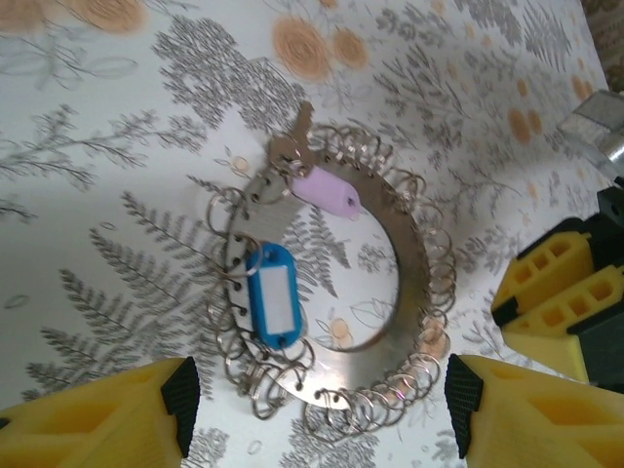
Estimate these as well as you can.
Between the lilac key located at (328, 192) and the blue key located at (271, 306), the distance is 7.5 cm.
The lilac key located at (328, 192) is roughly 2.1 cm across.
Between the lilac key located at (328, 192) and the blue key located at (271, 306), the one closer to the camera is the blue key.
